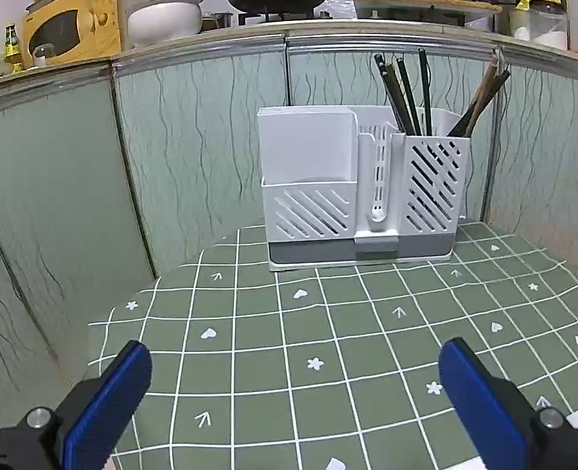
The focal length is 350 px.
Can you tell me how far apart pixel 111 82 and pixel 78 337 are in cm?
63.4

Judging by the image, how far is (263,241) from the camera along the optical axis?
0.49m

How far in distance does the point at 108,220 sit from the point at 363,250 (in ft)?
2.23

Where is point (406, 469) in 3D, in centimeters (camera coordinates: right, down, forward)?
(8.4, 16.6, 19.7)

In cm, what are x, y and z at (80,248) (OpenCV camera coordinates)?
(-48.4, 2.6, 71.0)

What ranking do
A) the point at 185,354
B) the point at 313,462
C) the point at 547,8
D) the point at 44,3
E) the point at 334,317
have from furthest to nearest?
the point at 44,3 → the point at 547,8 → the point at 334,317 → the point at 185,354 → the point at 313,462

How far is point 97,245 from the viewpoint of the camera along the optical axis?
0.77 meters

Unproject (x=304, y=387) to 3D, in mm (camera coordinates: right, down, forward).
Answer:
(12, 127, 274)

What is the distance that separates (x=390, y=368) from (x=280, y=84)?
61.1 centimetres

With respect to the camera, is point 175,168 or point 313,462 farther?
point 175,168

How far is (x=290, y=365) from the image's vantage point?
0.30 metres

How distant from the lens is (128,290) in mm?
907

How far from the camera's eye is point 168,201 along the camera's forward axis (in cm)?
88.9

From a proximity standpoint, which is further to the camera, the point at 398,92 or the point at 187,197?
the point at 187,197

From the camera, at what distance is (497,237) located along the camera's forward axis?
471 mm

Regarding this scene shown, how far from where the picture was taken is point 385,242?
1.315ft

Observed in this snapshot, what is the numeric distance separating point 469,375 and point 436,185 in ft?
1.08

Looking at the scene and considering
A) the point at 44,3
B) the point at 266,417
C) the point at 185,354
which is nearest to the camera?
the point at 266,417

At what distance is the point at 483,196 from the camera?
0.71 m

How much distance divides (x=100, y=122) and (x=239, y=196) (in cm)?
40.3

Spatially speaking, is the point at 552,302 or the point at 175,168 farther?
the point at 175,168

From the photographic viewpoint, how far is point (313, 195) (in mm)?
379

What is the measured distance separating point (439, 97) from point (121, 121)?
2.501 ft
